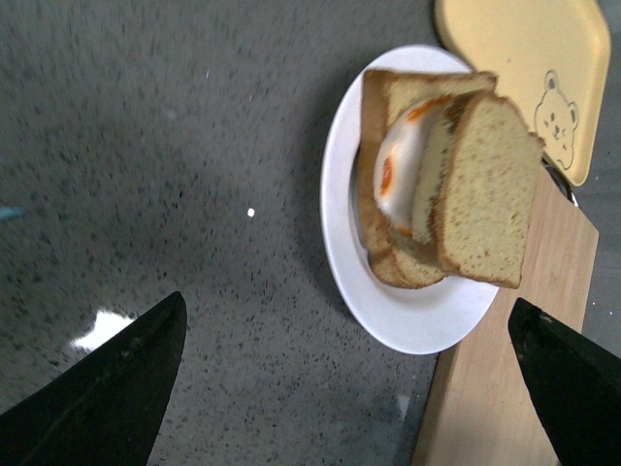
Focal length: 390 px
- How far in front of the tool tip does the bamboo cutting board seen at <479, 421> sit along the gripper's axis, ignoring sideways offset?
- 13 centimetres along the approach axis.
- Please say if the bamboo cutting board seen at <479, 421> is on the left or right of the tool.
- Right!
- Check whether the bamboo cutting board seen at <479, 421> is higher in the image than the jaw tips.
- No.
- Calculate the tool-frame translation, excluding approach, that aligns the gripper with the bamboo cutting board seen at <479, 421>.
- Go 13 centimetres right and 23 centimetres down.
